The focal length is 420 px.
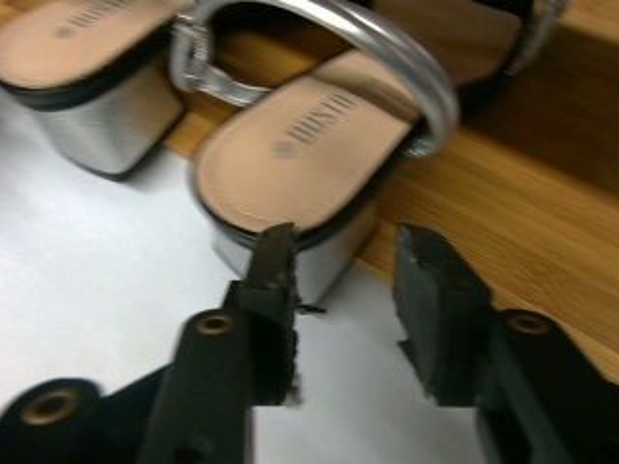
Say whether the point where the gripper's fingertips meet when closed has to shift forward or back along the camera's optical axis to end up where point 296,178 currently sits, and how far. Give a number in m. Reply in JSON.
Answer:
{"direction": "forward", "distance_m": 0.024}

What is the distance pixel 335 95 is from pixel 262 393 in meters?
0.113

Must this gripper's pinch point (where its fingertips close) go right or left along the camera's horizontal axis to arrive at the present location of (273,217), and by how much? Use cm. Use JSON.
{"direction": "left", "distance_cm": 2.0}

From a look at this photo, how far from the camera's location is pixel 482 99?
200mm

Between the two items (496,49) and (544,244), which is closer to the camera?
(544,244)

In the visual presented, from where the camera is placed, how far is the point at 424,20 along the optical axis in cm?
21.3

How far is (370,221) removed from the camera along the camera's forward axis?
17.0cm

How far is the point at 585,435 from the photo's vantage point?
0.162 feet

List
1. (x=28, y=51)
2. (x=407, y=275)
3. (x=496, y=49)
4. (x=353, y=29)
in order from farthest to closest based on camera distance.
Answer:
1. (x=496, y=49)
2. (x=28, y=51)
3. (x=353, y=29)
4. (x=407, y=275)

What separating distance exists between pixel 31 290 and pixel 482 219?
0.199m

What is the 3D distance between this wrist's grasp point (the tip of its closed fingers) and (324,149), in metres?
0.045

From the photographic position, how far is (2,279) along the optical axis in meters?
0.188

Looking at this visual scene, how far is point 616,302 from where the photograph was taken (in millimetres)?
159

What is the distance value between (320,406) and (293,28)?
0.640 feet

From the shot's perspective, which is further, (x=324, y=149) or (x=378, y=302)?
(x=378, y=302)

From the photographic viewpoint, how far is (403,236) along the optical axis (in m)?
0.096

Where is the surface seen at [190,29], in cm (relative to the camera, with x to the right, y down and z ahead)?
(-4.7, -8.0, 16.6)

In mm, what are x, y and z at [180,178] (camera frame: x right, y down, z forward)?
(-62, -26, 201)

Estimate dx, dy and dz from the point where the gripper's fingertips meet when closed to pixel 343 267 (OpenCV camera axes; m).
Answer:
(0.005, 0.008, 0.058)

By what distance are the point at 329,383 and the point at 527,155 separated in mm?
133

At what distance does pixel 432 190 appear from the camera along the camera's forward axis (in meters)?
0.185

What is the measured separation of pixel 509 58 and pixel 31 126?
0.246m

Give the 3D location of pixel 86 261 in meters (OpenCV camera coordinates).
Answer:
(-0.100, 0.013, 0.188)

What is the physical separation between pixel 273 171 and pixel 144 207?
89 millimetres

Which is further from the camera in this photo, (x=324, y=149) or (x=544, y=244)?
(x=544, y=244)

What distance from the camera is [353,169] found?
5.42 inches

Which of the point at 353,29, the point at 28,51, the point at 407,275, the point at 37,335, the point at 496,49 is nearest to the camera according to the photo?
the point at 407,275
